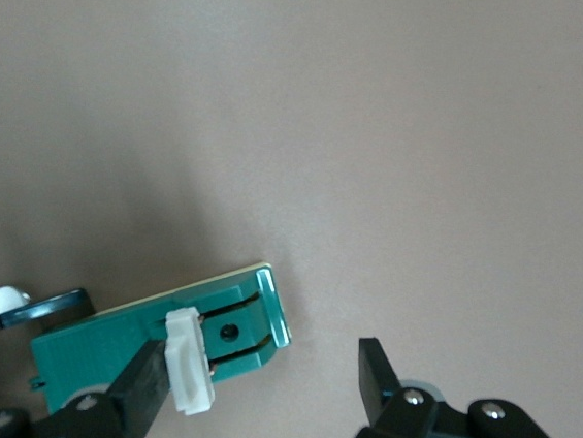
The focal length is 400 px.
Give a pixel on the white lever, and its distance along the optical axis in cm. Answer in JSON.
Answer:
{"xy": [187, 374], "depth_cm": 14.4}

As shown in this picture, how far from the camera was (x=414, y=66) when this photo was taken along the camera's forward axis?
26.3 centimetres

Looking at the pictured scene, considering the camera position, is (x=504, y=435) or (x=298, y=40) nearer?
(x=504, y=435)

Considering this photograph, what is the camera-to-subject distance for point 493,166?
0.269 metres

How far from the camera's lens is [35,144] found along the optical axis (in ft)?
0.725

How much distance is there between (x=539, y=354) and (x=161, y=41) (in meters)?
0.315

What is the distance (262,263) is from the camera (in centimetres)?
23.0

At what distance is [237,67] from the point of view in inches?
9.55

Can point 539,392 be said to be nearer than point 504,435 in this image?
No

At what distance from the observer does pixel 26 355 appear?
0.214 meters

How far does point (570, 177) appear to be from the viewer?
0.915 ft

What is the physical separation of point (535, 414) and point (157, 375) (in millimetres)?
254

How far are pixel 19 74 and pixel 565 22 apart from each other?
36.3cm

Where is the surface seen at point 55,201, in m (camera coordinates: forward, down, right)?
(0.221, -0.010, -0.132)

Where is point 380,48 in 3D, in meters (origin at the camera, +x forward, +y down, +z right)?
(0.259, -0.112, 0.058)

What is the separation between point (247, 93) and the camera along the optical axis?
243mm

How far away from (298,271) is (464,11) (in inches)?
8.29
